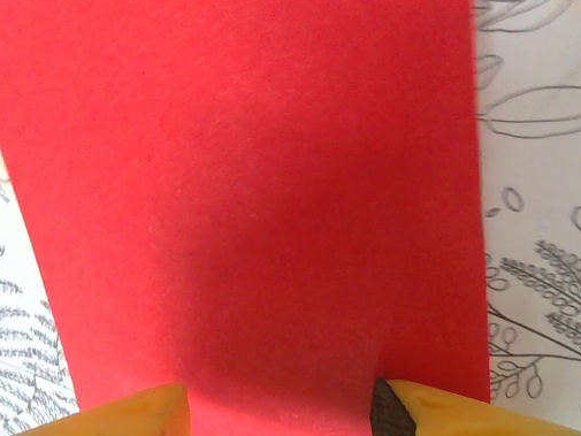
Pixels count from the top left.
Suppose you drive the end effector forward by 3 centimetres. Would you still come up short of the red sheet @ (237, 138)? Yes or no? no
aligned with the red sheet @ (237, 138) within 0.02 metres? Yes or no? no
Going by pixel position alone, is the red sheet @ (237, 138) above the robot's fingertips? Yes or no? yes
